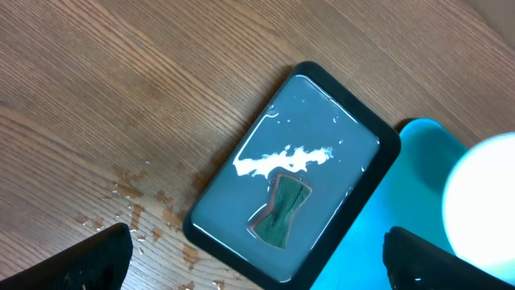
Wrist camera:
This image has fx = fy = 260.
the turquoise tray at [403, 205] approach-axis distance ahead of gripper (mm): 249
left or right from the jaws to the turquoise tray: right
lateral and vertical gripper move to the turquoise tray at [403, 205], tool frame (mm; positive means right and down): 223, 186
